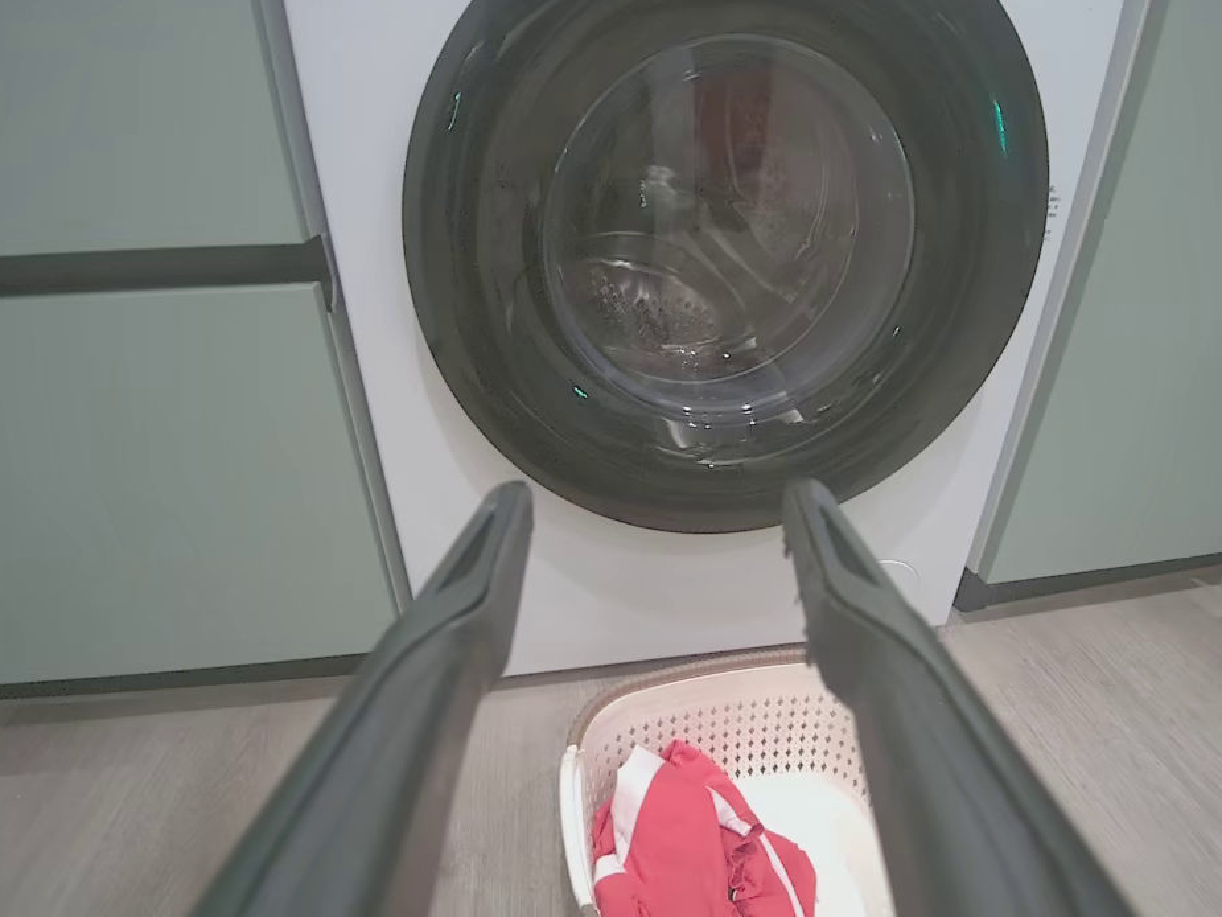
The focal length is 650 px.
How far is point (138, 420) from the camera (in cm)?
50.8
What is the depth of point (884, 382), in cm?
57.1
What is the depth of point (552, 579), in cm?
65.2
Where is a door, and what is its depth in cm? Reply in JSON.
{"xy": [725, 251], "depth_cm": 54.8}
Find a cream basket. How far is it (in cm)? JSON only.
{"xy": [682, 747], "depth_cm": 58.7}
